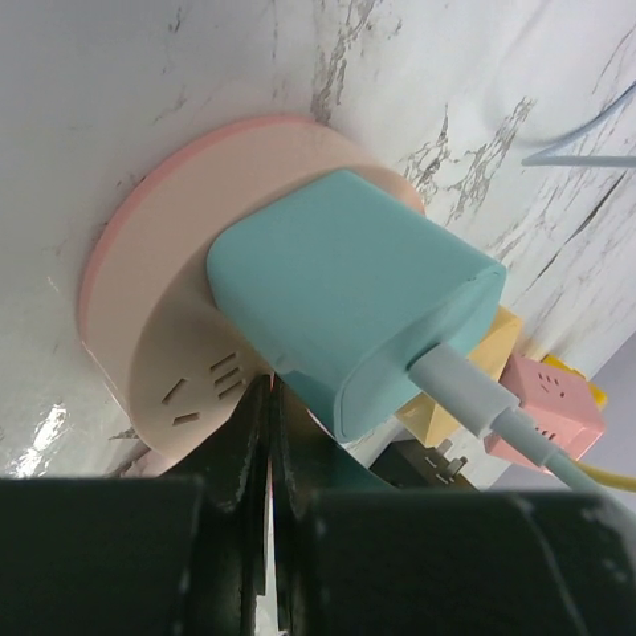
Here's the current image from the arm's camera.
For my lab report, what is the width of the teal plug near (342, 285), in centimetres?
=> 4.0cm.
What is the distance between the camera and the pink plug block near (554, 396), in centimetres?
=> 36.8cm.
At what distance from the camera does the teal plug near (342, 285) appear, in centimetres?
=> 9.2cm.
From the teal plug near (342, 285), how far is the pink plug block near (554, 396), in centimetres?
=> 34.0cm.
